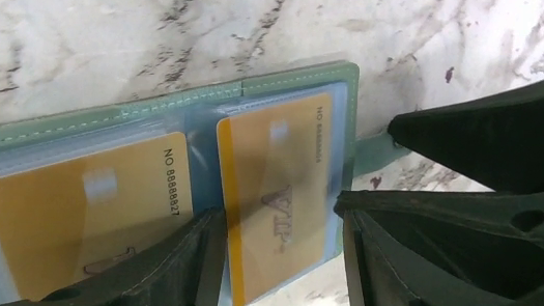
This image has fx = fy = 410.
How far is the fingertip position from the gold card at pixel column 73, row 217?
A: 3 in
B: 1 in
A: 3 in
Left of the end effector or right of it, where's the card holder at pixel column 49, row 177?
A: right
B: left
B: left
